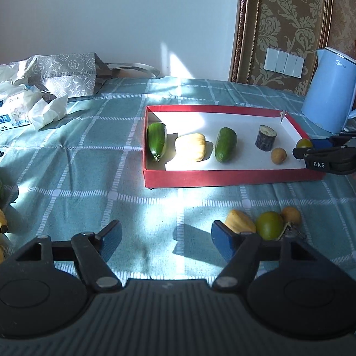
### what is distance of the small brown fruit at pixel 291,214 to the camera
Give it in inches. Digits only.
9.0

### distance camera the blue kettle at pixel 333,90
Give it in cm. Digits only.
39.8

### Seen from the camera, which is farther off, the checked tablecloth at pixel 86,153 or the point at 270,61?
point at 270,61

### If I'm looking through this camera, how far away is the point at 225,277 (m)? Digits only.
0.062

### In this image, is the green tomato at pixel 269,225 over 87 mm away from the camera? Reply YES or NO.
YES.

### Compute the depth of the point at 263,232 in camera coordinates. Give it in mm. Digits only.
217

